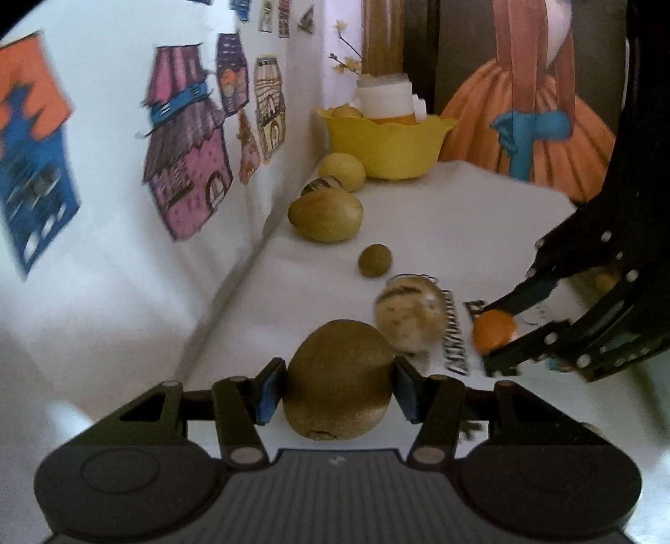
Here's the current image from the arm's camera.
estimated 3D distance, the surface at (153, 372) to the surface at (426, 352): 6.5in.
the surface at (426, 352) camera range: 7.9in.
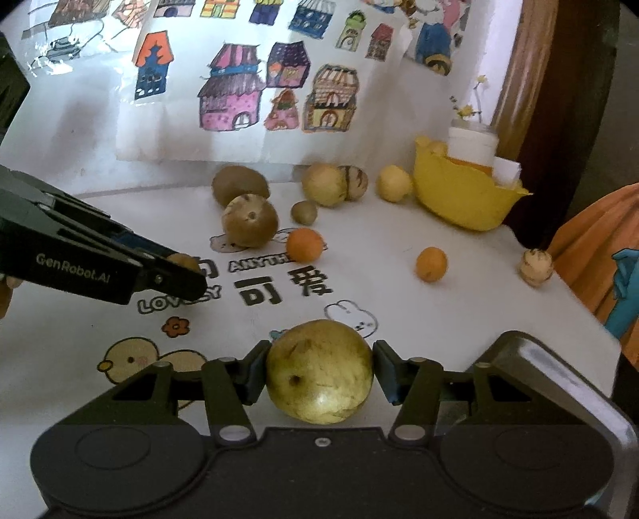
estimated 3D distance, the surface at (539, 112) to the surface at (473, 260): 14.0in.
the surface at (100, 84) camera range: 8.0in.
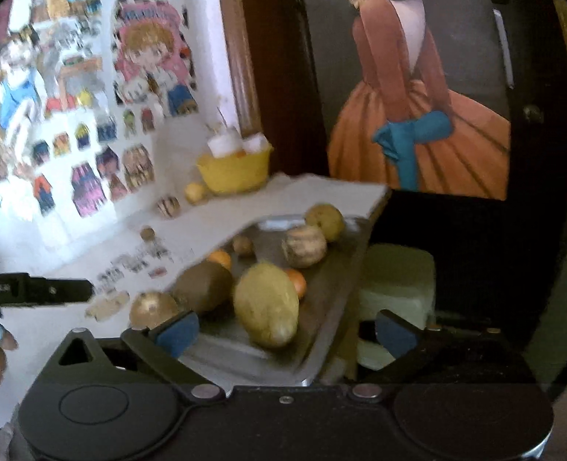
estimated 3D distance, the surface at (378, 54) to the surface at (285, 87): 12.5in.
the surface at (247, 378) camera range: 7.1in.
